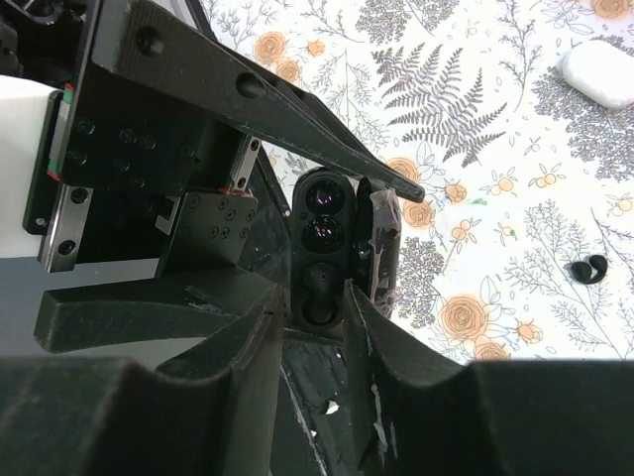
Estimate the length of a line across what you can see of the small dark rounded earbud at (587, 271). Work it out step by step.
Real size ≈ 2.8 cm
Endpoints: (573, 277), (607, 264)
Apparent size = √((607 − 573)² + (277 − 264)²) = 36 px
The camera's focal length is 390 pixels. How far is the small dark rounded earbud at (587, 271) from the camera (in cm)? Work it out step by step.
Distance = focal length × real size / apparent size = 390 × 2.8 / 36 = 30.3 cm
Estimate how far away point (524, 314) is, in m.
0.34
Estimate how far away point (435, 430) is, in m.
0.04
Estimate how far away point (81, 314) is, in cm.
13.2
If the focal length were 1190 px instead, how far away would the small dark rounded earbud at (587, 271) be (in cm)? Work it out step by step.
Distance = focal length × real size / apparent size = 1190 × 2.8 / 36 = 92.6 cm
